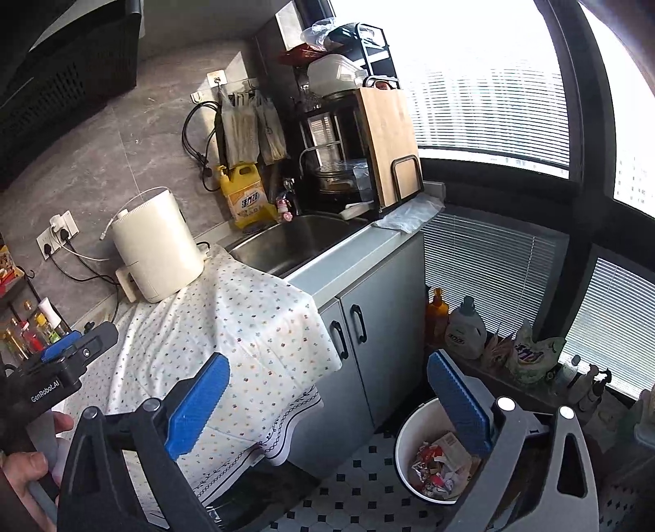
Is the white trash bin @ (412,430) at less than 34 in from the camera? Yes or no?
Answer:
Yes.
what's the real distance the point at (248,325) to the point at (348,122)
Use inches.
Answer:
31.1 in or so.
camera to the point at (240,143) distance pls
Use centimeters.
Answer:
Looks like 72.6 cm.
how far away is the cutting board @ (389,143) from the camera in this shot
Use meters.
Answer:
It's about 0.532 m away.
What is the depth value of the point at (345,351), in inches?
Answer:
Maybe 22.4 in.
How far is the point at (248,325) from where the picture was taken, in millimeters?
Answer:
Looks like 410 mm.
